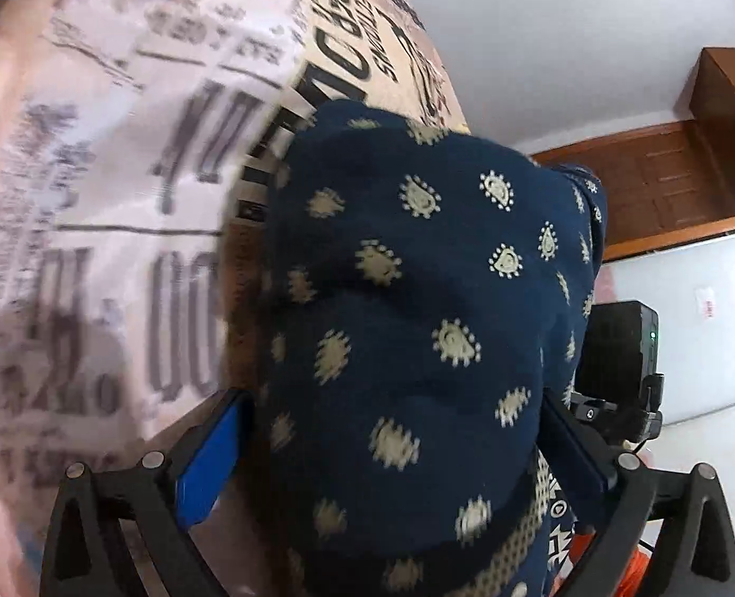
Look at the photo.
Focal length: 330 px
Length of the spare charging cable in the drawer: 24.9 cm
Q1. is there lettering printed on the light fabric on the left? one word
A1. Yes

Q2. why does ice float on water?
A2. Ice floats because it is less dense than liquid water.

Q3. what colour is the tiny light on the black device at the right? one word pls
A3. Green

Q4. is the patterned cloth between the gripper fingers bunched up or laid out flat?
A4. The cloth is bunched up between the fingers.

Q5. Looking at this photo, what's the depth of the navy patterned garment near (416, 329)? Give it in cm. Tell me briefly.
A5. About 8.1 centimetres.

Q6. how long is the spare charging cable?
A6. The spare charging cable is 24.9 cm long.

